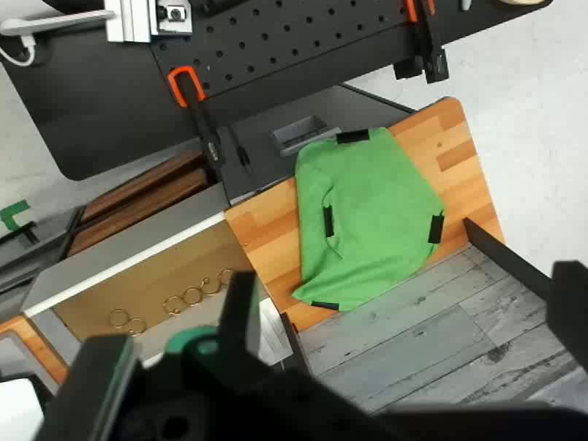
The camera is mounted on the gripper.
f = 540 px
### Between the orange-wood countertop at [464, 171] and the black perforated bench at [270, 44], which is at greater depth?
orange-wood countertop

### Estimate the real-world distance between the green cloth at [365, 212] and the sink at [145, 278]. In cm, please. Digits only.
38.7

### Need the farther of the spot at [121, 114] and the green cloth at [365, 212] from the camera.
green cloth at [365, 212]

### Length of the straight line joining the orange-wood countertop at [464, 171] and the black perforated bench at [270, 44] (cm)? Digits only.
41.3

### The spot at [379, 364] or the sink at [145, 278], farther from camera?
sink at [145, 278]

### Distance from camera: which is greater, the spot at [446, 394] or the spot at [439, 249]?
spot at [439, 249]

### Is the distance from the camera to the spot at [279, 259] smaller than the distance from the camera to the spot at [532, 7]? Yes or no?
no

